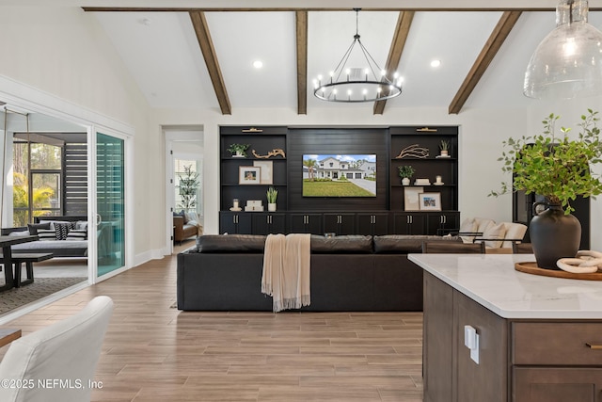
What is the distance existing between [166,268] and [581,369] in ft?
22.6

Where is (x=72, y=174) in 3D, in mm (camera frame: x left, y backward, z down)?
(5448, -9922, -629)

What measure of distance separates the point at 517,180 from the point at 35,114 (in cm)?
889

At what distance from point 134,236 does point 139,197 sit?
0.78 meters

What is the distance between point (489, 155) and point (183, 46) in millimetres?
6277

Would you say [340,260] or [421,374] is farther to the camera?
[340,260]

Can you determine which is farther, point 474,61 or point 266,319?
point 474,61

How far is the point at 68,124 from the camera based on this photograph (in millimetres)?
8797

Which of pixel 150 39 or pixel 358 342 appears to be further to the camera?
pixel 150 39

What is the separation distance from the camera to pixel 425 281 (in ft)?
8.15

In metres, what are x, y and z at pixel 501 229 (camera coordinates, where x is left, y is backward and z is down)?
(-3.11, -6.43, 0.44)

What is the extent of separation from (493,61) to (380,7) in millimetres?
3871

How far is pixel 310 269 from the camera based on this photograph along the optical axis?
4.53 m

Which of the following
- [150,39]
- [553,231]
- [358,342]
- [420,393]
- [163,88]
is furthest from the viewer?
[163,88]

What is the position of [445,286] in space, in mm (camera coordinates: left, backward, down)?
(-716, -2061, 425)

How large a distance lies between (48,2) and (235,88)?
405 cm

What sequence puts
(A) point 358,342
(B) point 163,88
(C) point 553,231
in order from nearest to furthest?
(C) point 553,231 < (A) point 358,342 < (B) point 163,88

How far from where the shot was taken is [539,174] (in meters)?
1.89

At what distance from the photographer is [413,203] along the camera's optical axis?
28.9ft

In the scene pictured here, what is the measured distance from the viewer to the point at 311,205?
895 cm

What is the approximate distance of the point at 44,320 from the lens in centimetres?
431

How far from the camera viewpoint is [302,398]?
262 centimetres

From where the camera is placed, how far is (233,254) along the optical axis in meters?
4.55
